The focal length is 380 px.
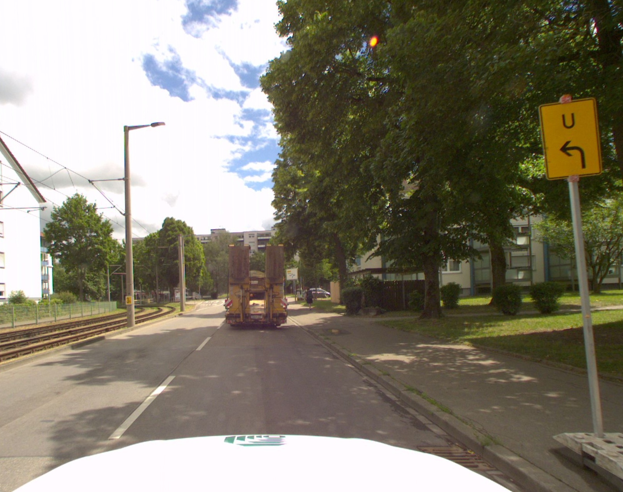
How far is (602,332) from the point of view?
9752 millimetres

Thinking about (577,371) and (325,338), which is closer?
(577,371)

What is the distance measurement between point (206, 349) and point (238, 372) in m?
3.25

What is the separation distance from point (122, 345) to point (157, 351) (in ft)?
6.51

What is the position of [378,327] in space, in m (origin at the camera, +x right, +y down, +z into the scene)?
(2.36, 2.98, 14.14)

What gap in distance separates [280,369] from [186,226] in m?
60.2

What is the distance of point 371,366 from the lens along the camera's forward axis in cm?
727

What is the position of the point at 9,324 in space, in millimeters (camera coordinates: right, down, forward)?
(-16181, 4032, 17549)

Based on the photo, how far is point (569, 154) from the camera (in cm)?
362

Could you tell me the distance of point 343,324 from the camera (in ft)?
51.7

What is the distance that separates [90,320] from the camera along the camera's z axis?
981 inches

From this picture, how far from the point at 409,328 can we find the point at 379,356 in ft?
16.2

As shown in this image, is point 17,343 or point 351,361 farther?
point 17,343

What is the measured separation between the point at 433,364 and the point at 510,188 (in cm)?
839

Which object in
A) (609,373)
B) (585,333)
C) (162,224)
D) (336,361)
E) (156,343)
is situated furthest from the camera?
(162,224)

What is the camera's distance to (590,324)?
11.2m

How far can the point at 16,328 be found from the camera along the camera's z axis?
18.1 meters

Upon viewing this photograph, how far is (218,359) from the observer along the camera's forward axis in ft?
26.8

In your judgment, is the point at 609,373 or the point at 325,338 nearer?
the point at 609,373

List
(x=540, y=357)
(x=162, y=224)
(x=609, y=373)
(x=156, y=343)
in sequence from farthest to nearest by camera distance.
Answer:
(x=162, y=224)
(x=156, y=343)
(x=540, y=357)
(x=609, y=373)

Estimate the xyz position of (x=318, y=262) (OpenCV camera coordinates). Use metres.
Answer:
(0.53, 2.19, 48.53)

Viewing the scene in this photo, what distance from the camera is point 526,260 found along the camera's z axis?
117 feet

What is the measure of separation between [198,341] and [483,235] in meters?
10.9
